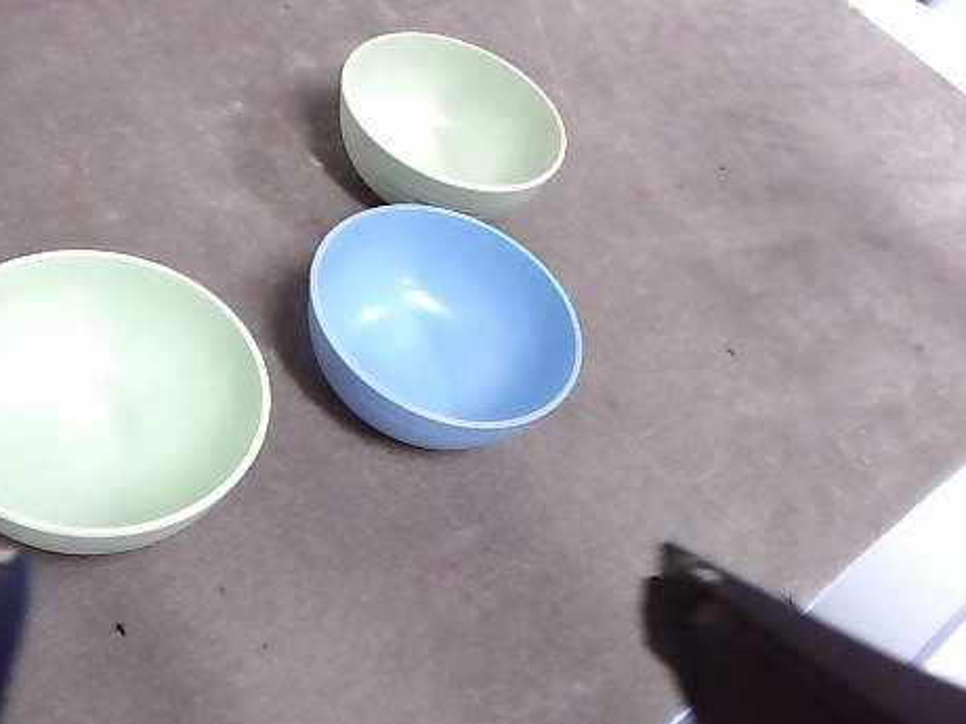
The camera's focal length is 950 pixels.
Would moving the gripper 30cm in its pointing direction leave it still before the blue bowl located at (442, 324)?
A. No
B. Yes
B. Yes
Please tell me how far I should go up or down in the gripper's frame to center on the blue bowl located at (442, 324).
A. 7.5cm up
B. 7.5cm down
B. 7.5cm down
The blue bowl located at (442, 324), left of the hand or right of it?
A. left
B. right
B. right
